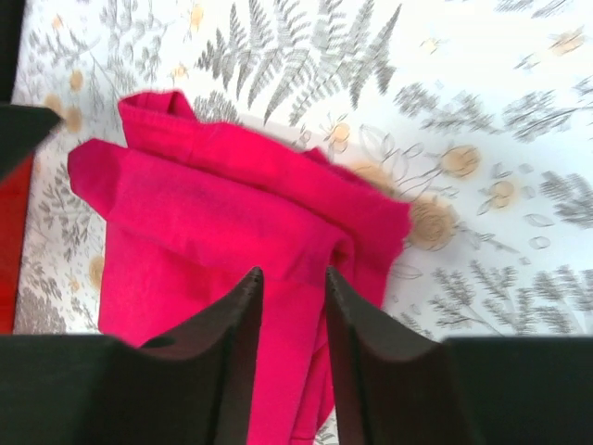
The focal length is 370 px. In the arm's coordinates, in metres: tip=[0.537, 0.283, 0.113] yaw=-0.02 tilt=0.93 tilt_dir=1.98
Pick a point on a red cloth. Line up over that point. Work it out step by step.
Red cloth: at (205, 203)
Going straight down, the gripper lands at: (347, 256)
Error right in the picture ≈ -0.084 m
Error up in the picture ≈ 0.028 m
Picture right, in the arm's axes = (cos(yaw), sin(yaw)) = (cos(-0.02), sin(-0.02)) = (1.000, -0.020)
Picture up, in the arm's axes = (-sin(yaw), cos(yaw)) = (0.020, 1.000)
Move = error right × picture right + error up × picture up = -0.084 × (1.000, -0.020) + 0.028 × (0.020, 1.000) = (-0.083, 0.030) m
Target = tip + move = (0.537, 0.283) + (-0.083, 0.030) = (0.454, 0.313) m
Length of the move = √((-0.083)² + 0.030²) = 0.088 m
Lined up to begin with (within 0.02 m)? 0.088 ≥ 0.02, so no
